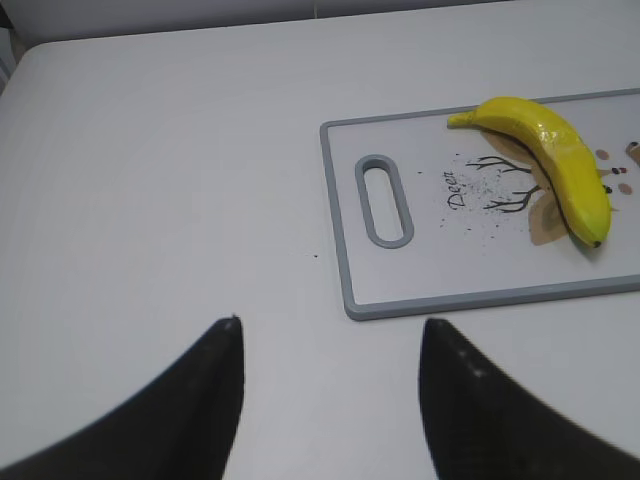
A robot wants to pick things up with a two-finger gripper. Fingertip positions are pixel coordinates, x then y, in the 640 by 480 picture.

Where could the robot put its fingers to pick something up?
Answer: [[530, 207], [605, 169]]

